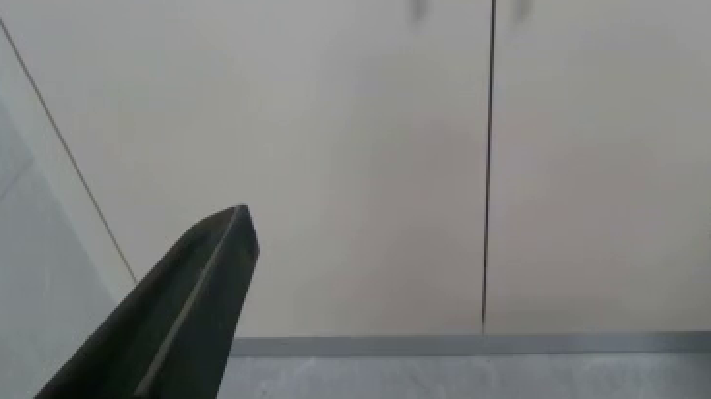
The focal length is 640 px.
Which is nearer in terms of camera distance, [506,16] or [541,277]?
[506,16]

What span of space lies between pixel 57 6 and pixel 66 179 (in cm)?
17.5

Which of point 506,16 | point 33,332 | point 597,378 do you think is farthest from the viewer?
point 597,378

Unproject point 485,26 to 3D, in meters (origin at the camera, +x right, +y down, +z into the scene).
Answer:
(0.103, -0.136, 0.496)

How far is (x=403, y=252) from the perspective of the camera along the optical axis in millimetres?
666

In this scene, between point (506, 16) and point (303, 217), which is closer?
point (506, 16)

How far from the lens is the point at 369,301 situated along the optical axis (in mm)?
720

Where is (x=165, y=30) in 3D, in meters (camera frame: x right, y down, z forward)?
(-0.146, -0.132, 0.527)

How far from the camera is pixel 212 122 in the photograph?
1.898 feet

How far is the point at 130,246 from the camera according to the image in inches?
27.16

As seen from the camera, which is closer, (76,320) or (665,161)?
(665,161)

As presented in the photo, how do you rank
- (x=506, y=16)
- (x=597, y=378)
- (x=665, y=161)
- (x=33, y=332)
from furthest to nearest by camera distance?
(x=597, y=378) > (x=33, y=332) > (x=665, y=161) > (x=506, y=16)

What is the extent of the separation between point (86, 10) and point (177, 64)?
73 mm

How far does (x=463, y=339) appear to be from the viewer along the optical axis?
0.836 meters

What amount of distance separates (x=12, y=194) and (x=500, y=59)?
1.486 feet

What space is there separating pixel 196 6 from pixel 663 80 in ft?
1.249

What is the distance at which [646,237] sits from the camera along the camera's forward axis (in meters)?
0.624

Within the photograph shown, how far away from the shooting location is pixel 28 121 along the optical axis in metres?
0.597

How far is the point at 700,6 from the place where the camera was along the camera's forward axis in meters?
0.466

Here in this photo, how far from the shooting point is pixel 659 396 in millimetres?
768

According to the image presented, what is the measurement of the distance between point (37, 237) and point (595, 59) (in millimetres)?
541

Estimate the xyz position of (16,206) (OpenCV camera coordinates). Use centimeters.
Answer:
(-30.7, 0.8, 62.0)

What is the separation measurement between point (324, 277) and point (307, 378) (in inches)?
8.64
